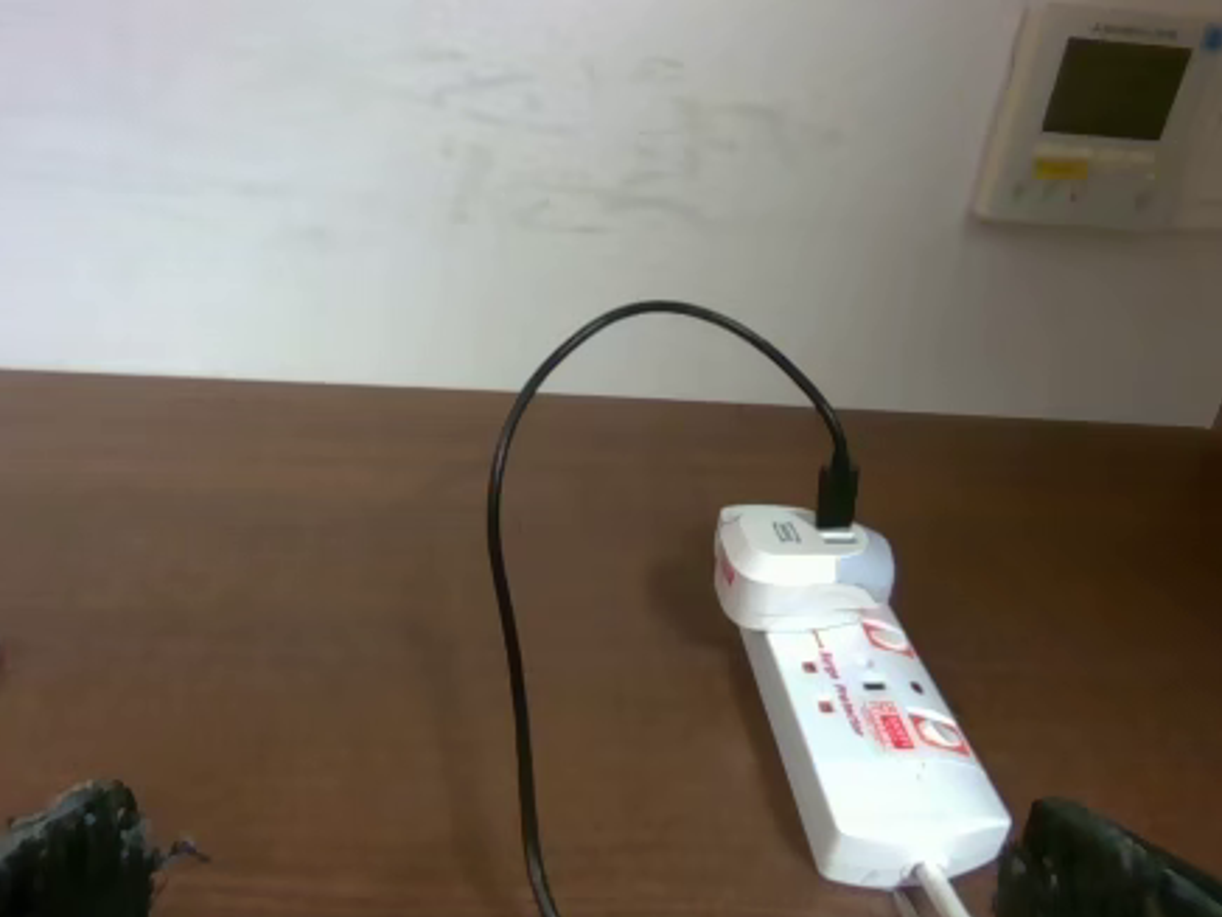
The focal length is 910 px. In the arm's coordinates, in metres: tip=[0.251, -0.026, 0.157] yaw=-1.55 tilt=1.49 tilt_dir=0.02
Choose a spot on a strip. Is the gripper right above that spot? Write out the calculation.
Strip: at (861, 713)
Where the gripper would land: below the picture
Offset right in the picture ≈ 0.111 m
Offset up in the picture ≈ 0.190 m
Picture right, in the arm's axes = (cos(yaw), sin(yaw)) = (cos(-1.55), sin(-1.55)) = (0.021, -1.000)
Picture up, in the arm's axes = (-sin(yaw), cos(yaw)) = (1.000, 0.021)
Move = offset right × picture right + offset up × picture up = 0.111 × (0.021, -1.000) + 0.190 × (1.000, 0.021) = (0.192, -0.107) m
New position = tip + move = (0.251, -0.026) + (0.192, -0.107) = (0.443, -0.133) m
Length of the move = √(0.192² + (-0.107)²) = 0.220 m
Lined up (within 0.02 m)? 0.220 ≥ 0.02, so no
